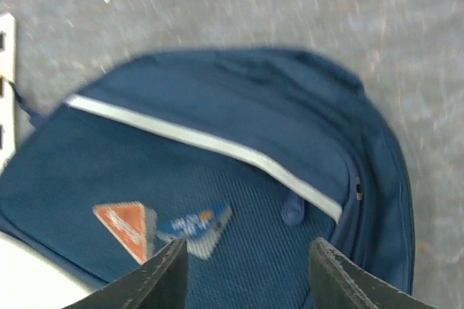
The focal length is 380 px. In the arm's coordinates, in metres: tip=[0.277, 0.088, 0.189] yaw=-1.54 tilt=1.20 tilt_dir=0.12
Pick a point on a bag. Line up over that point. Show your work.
Bag: pixel (227, 146)
Spot straight below the gripper: (282, 273)
Error right in the image: about -0.032 m
Error up in the image: about 0.082 m
Image right, in the arm's axes = (cos(yaw), sin(yaw)) = (cos(-1.54), sin(-1.54)) = (0.031, -1.000)
Image up, in the arm's axes = (-sin(yaw), cos(yaw)) = (1.000, 0.031)
Move = error right * image right + error up * image up = -0.032 * (0.031, -1.000) + 0.082 * (1.000, 0.031) = (0.081, 0.035) m
Target = tip + move = (0.277, 0.088) + (0.081, 0.035) = (0.358, 0.123) m
Length of the move = sqrt(0.081^2 + 0.035^2) = 0.088 m
Lined up before the move (within 0.02 m)? 0.088 >= 0.02, so no
